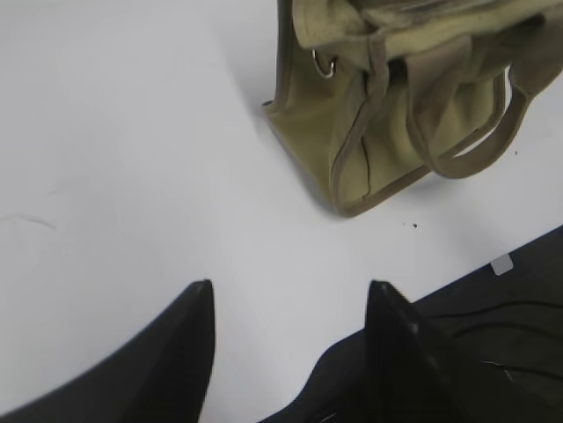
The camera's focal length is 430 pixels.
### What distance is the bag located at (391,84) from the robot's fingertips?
Around 7.1 in to the bag located at (391,84).

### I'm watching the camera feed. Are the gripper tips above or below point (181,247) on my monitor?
The gripper tips appear below point (181,247) in the 2D image.

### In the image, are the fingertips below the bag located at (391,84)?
Yes.

